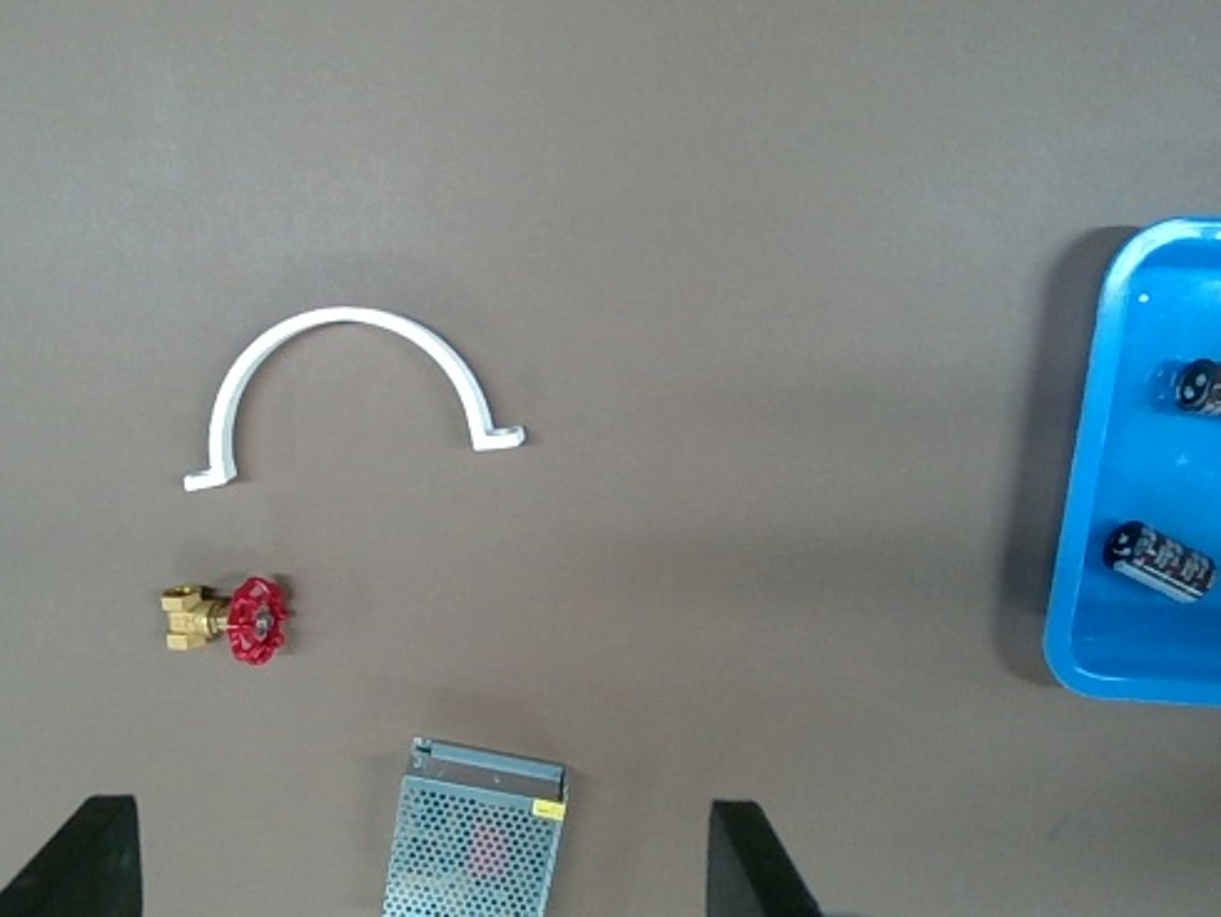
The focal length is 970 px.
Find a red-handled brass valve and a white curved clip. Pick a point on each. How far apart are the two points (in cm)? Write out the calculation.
Red-handled brass valve: pixel (252, 616), depth ≈ 56.2 cm
White curved clip: pixel (484, 439), depth ≈ 54.6 cm
Offset across the image ≈ 16.9 cm
Depth offset = 56.2 - 54.6 = 1.6 cm
Straight-line distance = √(offset across the image² + depth offset²) = √(16.9² + 1.6²) = 17.0 cm
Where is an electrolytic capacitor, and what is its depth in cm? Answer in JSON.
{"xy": [1137, 551], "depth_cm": 52.7}
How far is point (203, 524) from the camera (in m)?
0.594
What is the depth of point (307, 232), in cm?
55.3
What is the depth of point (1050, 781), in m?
0.585
